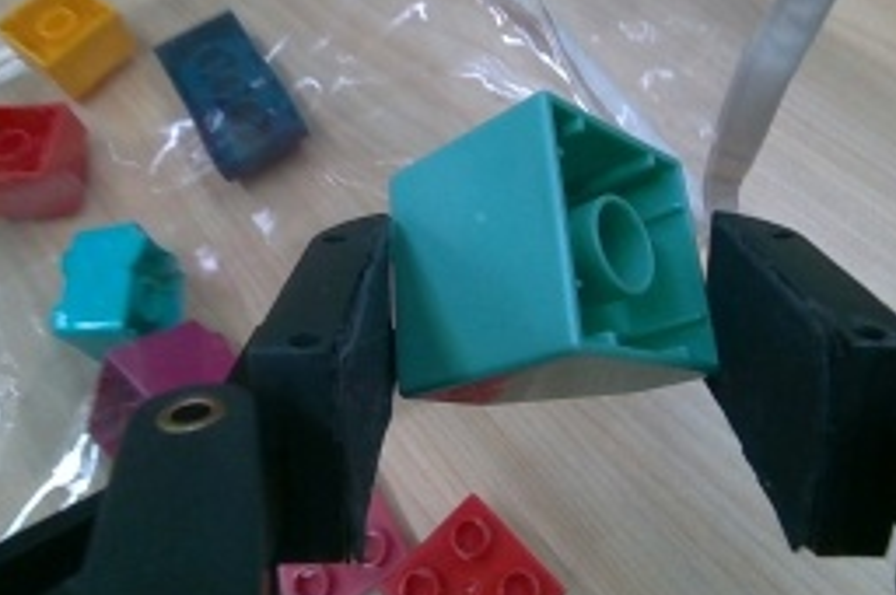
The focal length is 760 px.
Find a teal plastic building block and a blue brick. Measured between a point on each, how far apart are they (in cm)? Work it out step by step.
Teal plastic building block: pixel (117, 306), depth ~ 20.3 cm
Blue brick: pixel (246, 120), depth ~ 25.2 cm
Gap in the image plane ~ 5.9 cm
Depth gap = 25.2 - 20.3 = 4.9 cm
Straight-line distance = sqrt(gap in the image plane**2 + depth gap**2) = sqrt(5.9**2 + 4.9**2) = 7.7 cm
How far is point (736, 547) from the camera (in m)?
0.19
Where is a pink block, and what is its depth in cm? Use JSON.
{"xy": [323, 589], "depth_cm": 18.3}
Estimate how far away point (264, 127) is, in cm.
24.9
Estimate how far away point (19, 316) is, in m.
0.24
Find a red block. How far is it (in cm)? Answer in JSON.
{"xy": [474, 589], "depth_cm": 17.4}
